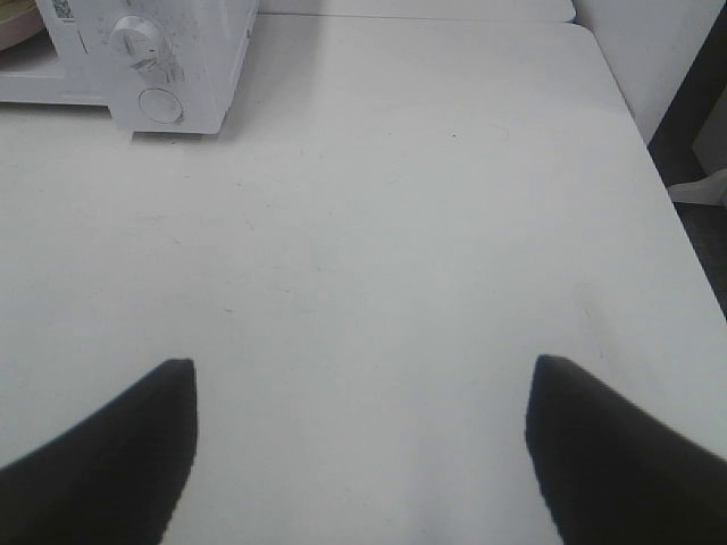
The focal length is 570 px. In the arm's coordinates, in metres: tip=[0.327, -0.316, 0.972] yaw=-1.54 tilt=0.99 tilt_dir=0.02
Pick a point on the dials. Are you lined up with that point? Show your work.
Dials: pixel (140, 38)
Spot straight below the gripper: below the image
Offset right in the image: about -0.156 m
Offset up in the image: about 0.333 m
Image right, in the arm's axes = (cos(yaw), sin(yaw)) = (cos(-1.54), sin(-1.54)) = (0.031, -1.000)
Image up, in the arm's axes = (-sin(yaw), cos(yaw)) = (1.000, 0.031)
Move = offset right * image right + offset up * image up = -0.156 * (0.031, -1.000) + 0.333 * (1.000, 0.031) = (0.328, 0.166) m
Target = tip + move = (0.327, -0.316) + (0.328, 0.166) = (0.655, -0.150) m
Length of the move = sqrt(0.328^2 + 0.166^2) = 0.368 m
Lined up (within 0.02 m)? 0.368 >= 0.02, so no
